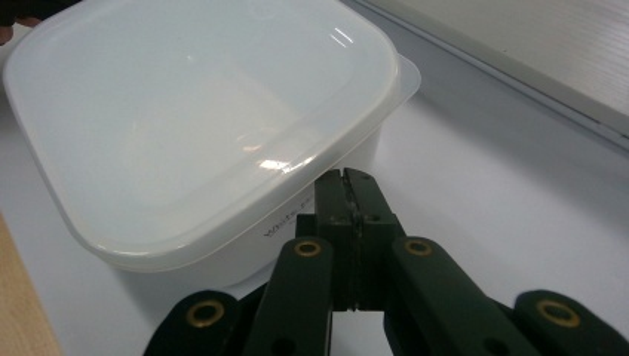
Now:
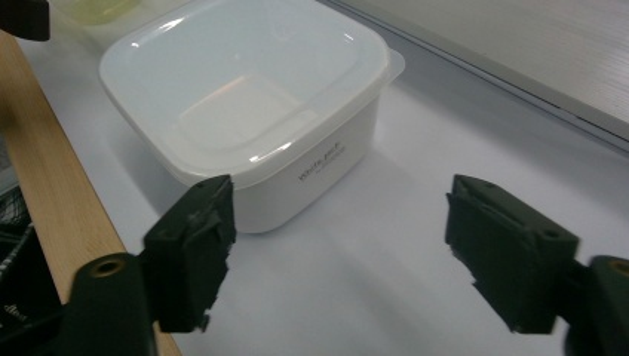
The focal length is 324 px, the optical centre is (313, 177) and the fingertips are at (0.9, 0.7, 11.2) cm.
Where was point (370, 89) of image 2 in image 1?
[371, 117]
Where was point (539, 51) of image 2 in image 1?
[573, 46]
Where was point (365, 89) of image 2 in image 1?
[365, 117]
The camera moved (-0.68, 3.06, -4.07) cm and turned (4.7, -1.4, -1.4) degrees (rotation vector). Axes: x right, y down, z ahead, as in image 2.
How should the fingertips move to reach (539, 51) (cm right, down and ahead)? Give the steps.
Same point in image 1: (573, 46)
Lens distortion: small
Corrected for the turn = (573, 46) rotated by (-4.7, 1.4, 1.4) degrees = (581, 80)
Shift in x = 581 - 539 = 42 px
Pixels from centre = 581 - 313 = 268 px
Depth = (focal length × move right - pixels from centre × move ahead) / shift = (324 × (-0.68) - 268 × (-4.07)) / 42 = (-220.32 - (-1090.76)) / 42 = 870.44 / 42 = 20.7 cm
Right of the camera ≈ 14.6 cm
Down from the camera ≈ -8.2 cm
From the fingertips = (right, down, depth) - fingertips = (14.6, -8.2, 20.7) - (0.9, 0.7, 11.2) = (13.7, -8.9, 9.5) cm
If I closed now, would that point be between the fingertips? no
